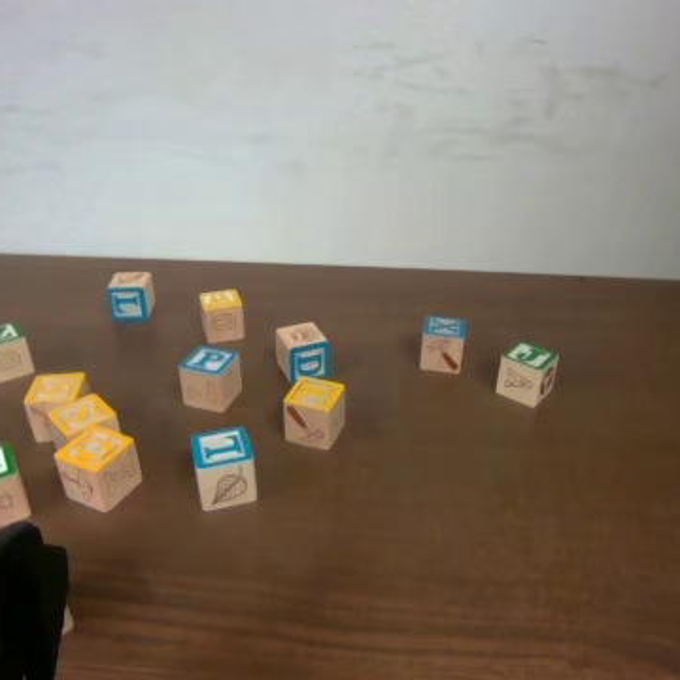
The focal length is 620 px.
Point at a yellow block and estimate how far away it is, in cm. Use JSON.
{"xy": [312, 393], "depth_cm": 37.6}
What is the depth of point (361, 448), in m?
0.381
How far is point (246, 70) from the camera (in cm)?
54.4
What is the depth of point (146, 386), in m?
0.435
